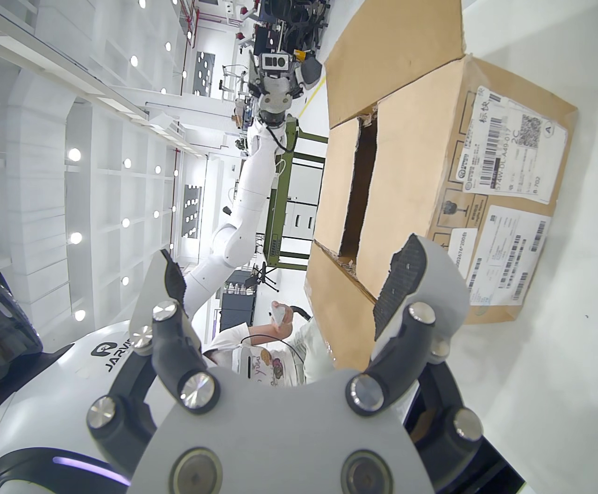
The camera sees point (183, 160) at a depth of 7.024 metres.
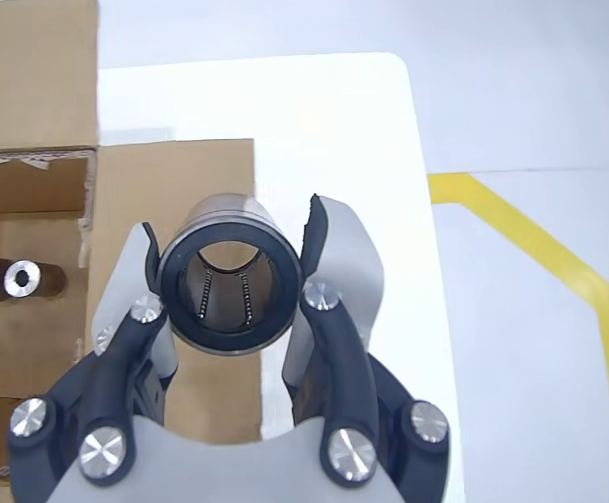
The camera sees point (174, 89) at a depth of 0.399 metres.
